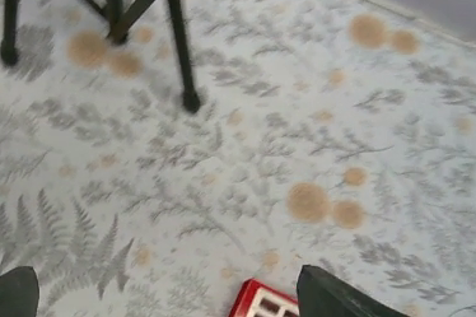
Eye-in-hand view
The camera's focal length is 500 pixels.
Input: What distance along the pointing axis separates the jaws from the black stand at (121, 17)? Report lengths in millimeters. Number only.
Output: 334
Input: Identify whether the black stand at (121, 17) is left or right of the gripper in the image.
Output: left
